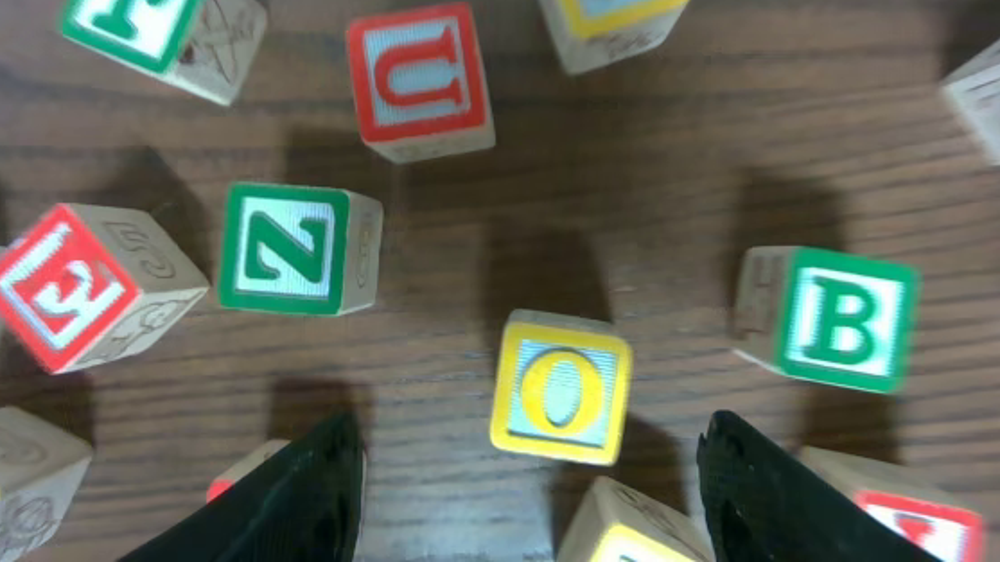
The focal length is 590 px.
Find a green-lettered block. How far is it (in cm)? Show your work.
Location: (300, 230)
Edges: (295, 312), (306, 187)
Size in pixels = sqrt((306 - 295)**2 + (312 - 187)**2) = 125 px
Actual size ~ 2.9 cm
Depth = focal length * actual size / size in pixels = 590 * 2.9 / 125 = 13.7 cm
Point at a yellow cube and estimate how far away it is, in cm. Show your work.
Location: (564, 358)
Edges: (498, 377), (624, 397)
Size in pixels = sqrt((624 - 498)**2 + (397 - 377)**2) = 128 px
Actual size ~ 2.9 cm
Depth = focal length * actual size / size in pixels = 590 * 2.9 / 128 = 13.4 cm
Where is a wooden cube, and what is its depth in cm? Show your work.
Location: (94, 284)
Edges: (36, 225), (147, 347)
Size in pixels = sqrt((147 - 36)**2 + (347 - 225)**2) = 165 px
Actual size ~ 4.1 cm
Depth = focal length * actual size / size in pixels = 590 * 4.1 / 165 = 14.7 cm
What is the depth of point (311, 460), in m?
0.08
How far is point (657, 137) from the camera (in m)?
0.17
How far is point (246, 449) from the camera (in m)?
0.16
